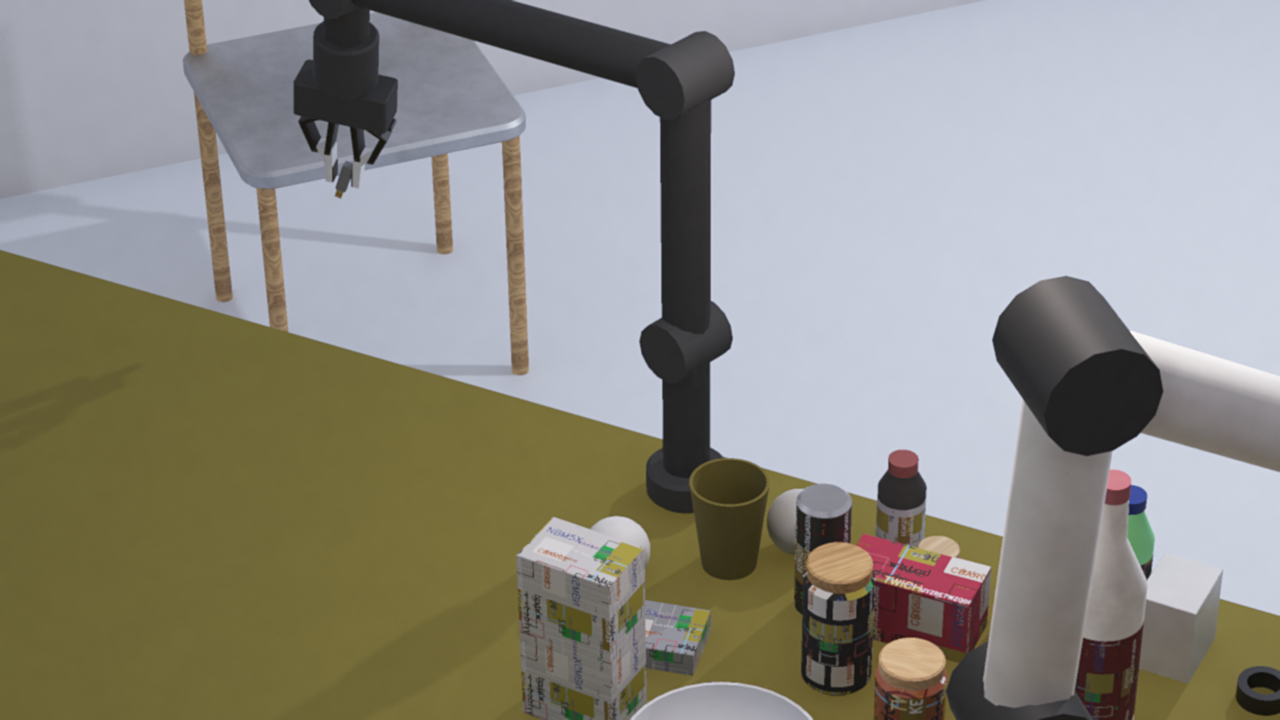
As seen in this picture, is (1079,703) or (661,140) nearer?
(1079,703)

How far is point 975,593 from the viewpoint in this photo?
2.926 metres

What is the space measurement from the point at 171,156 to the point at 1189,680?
2.894m

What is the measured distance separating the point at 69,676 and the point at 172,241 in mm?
2322

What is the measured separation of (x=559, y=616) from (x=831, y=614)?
25.4cm

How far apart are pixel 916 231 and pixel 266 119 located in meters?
1.185

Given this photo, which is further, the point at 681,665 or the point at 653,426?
the point at 653,426

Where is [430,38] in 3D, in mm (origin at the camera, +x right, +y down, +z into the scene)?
(-327, -502, 4828)

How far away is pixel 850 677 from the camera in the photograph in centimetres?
290.0

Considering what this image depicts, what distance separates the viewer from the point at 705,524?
9.924 feet

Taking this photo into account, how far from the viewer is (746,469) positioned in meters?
3.058

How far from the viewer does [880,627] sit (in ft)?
9.751

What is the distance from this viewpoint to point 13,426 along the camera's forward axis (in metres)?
3.291

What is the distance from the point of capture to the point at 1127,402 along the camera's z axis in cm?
237.8

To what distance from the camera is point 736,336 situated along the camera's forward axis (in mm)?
4956

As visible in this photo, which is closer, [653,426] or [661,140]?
[661,140]

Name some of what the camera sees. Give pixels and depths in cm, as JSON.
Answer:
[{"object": "plug", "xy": [343, 179], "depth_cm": 338.6}]

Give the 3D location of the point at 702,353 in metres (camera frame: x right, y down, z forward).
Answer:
(0.062, -0.006, 3.051)
